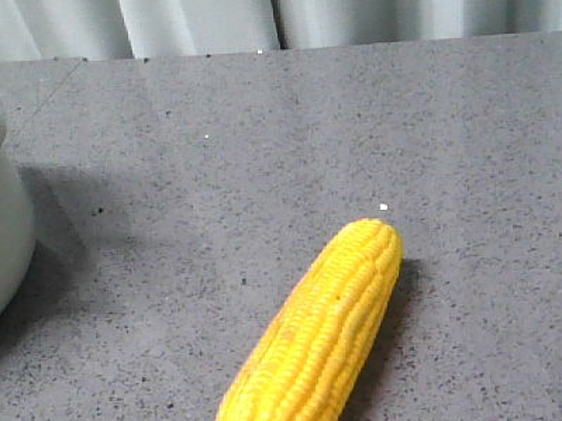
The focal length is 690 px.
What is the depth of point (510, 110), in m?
0.521
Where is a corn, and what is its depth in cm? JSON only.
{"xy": [282, 404], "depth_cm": 29.1}
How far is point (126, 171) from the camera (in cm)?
53.6
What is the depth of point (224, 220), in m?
0.471
